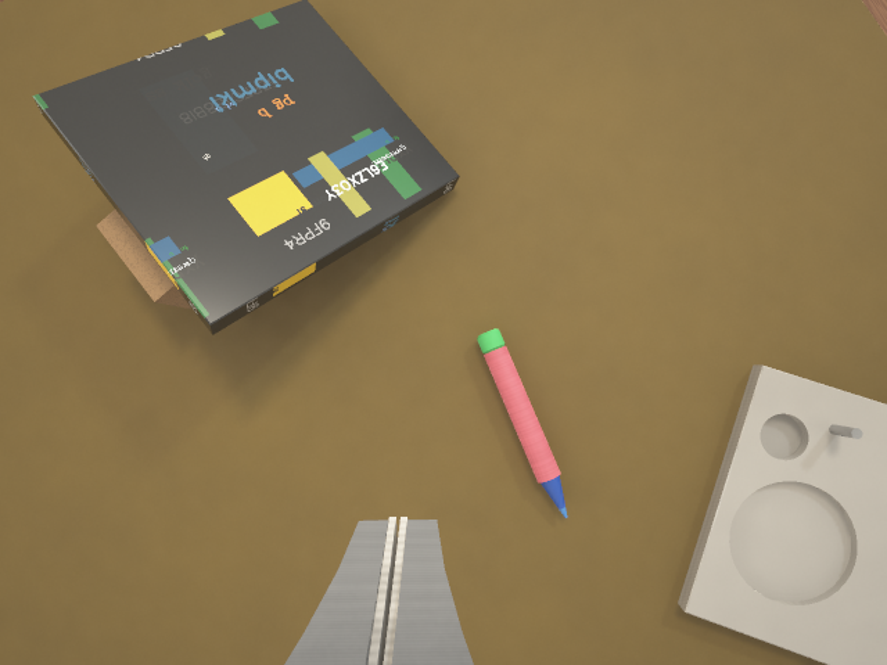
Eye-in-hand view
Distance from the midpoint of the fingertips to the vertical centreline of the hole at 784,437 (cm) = 13.8 centimeters
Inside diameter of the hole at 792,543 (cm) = 5.0 centimeters
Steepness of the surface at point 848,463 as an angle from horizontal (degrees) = 0°
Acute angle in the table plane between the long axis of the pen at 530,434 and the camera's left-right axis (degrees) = 67°
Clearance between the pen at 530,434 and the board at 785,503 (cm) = 5.6 centimeters
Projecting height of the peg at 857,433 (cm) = 1.5 centimeters
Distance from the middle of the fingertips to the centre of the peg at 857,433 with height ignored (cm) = 15.8 centimeters
